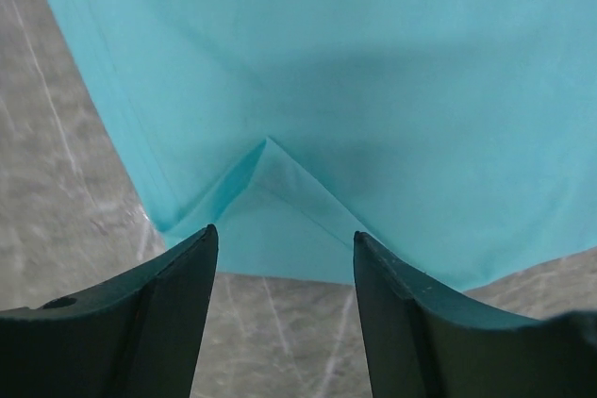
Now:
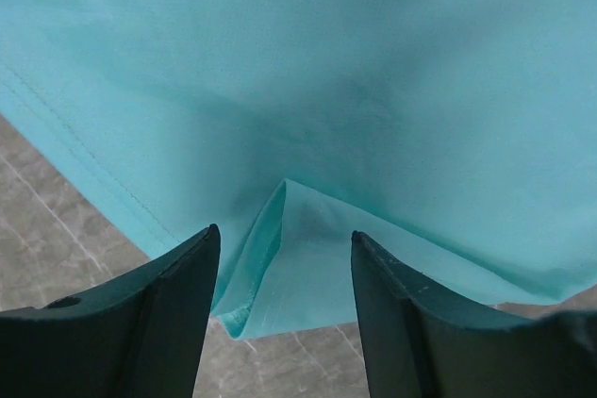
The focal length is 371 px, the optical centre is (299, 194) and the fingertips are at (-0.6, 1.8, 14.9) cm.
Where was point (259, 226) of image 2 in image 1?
[232, 171]
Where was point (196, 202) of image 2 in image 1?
[189, 137]
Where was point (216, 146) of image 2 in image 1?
[221, 94]
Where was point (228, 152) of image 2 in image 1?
[229, 101]
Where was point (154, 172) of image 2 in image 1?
[163, 100]
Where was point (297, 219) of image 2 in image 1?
[265, 173]
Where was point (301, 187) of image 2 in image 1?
[277, 147]
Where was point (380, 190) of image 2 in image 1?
[333, 169]
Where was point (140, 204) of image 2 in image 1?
[140, 125]
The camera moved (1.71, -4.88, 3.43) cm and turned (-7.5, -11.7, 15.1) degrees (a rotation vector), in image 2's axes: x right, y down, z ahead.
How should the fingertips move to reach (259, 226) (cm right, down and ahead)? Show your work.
Same point in image 1: (232, 171)
Lens distortion: small
Corrected for the turn = (232, 171) rotated by (7.5, 11.7, -15.1) degrees = (297, 131)
Disparity in y = 131 - 226 = -95 px
Pixels from centre = 131 - 194 = -63 px
Depth = (focal length * move down - pixels from centre * move ahead) / disparity = (371 * (-4.88) - (-63) * 3.43) / (-95) = (-1810.48 - (-216.09)) / (-95) = -1594.39 / (-95) = 16.8 cm
Right of the camera = (x - centre x) * depth / focal length = (259 - 299) * 16.8 / 371 = -1.8 cm
Down from the camera = (y - centre y) * depth / focal length = (226 - 194) * 16.8 / 371 = 1.4 cm
From the fingertips = (right, down, depth) - fingertips = (-1.8, 1.4, 16.8) - (-0.6, 1.8, 14.9) = (-1.2, -0.4, 1.9) cm
Between the fingers? maybe
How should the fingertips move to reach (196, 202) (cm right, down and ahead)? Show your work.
Same point in image 1: (189, 137)
Lens distortion: small
Corrected for the turn = (189, 137) rotated by (7.5, 11.7, -15.1) degrees = (248, 111)
Disparity in y = 111 - 202 = -91 px
Pixels from centre = 111 - 194 = -83 px
Depth = (focal length * move down - pixels from centre * move ahead) / disparity = (371 * (-4.88) - (-83) * 3.43) / (-91) = (-1810.48 - (-284.69)) / (-91) = -1525.79 / (-91) = 16.8 cm
Right of the camera = (x - centre x) * depth / focal length = (196 - 299) * 16.8 / 371 = -4.7 cm
Down from the camera = (y - centre y) * depth / focal length = (202 - 194) * 16.8 / 371 = 0.4 cm
From the fingertips = (right, down, depth) - fingertips = (-4.7, 0.4, 16.8) - (-0.6, 1.8, 14.9) = (-4.1, -1.4, 1.9) cm
Between the fingers? no
